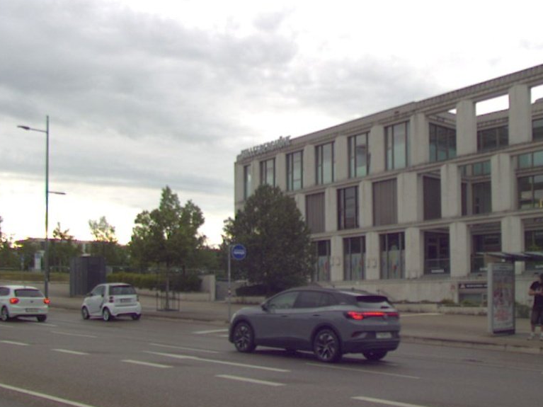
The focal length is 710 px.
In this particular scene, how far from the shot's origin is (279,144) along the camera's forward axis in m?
64.6

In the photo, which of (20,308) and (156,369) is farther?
(20,308)

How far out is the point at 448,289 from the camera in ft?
154

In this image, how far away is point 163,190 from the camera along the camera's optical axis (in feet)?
113

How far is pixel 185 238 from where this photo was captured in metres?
32.6

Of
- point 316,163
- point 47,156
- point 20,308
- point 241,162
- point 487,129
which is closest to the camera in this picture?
point 20,308

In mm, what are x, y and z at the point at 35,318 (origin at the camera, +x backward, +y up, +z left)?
(-27875, -4385, 9269)

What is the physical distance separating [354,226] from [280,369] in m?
43.3

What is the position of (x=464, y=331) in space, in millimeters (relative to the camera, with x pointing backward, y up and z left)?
(-22160, -3987, -6203)

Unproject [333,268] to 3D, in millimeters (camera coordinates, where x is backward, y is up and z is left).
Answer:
(-57101, -5150, -5047)

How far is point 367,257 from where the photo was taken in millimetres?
53868

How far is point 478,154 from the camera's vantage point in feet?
150

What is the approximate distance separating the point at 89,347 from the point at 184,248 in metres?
15.3

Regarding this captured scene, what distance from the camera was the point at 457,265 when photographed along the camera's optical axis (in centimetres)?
4651

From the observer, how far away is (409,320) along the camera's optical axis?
14212 mm

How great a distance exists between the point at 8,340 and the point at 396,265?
121ft

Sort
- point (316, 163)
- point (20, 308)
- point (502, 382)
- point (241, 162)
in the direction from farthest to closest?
point (241, 162)
point (316, 163)
point (20, 308)
point (502, 382)

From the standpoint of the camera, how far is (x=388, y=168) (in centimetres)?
5327

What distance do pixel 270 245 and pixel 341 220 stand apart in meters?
18.1

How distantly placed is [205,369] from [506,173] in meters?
35.5

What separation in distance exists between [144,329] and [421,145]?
1171 inches

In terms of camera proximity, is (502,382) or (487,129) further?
(487,129)

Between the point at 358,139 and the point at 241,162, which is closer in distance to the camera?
the point at 358,139
